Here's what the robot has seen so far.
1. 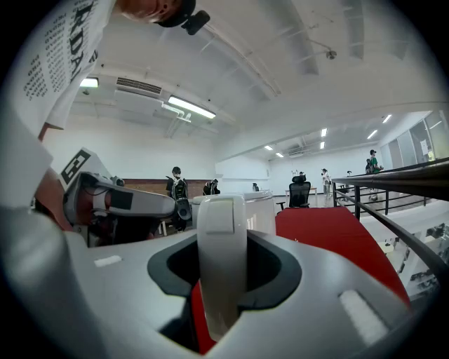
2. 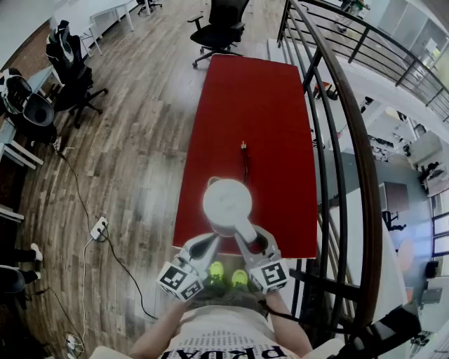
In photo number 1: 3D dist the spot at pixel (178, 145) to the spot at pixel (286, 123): 311 cm
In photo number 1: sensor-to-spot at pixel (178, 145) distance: 308 cm
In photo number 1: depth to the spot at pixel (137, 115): 203 cm
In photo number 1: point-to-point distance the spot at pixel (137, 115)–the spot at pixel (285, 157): 641 cm
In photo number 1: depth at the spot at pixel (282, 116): 213 cm
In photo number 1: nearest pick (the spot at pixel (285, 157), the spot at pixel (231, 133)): The spot at pixel (231, 133)
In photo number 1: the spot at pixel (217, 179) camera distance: 401 cm
